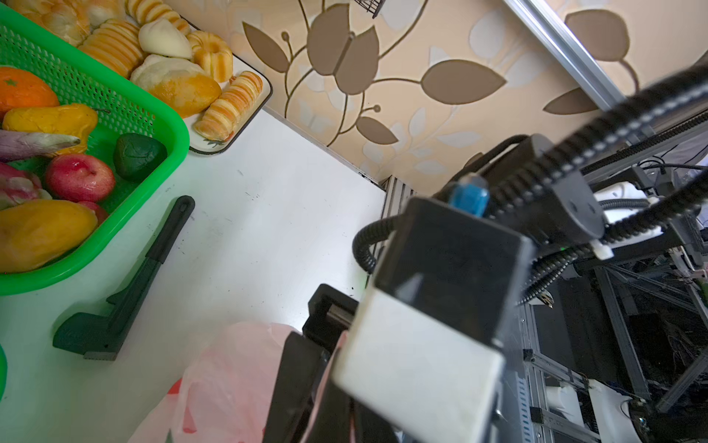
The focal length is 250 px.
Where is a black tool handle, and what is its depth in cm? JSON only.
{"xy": [183, 208], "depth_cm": 39.5}
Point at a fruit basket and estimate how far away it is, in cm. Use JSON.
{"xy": [79, 79], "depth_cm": 33.4}
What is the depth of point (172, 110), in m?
0.353
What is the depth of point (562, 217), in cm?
11.1
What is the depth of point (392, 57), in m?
0.482
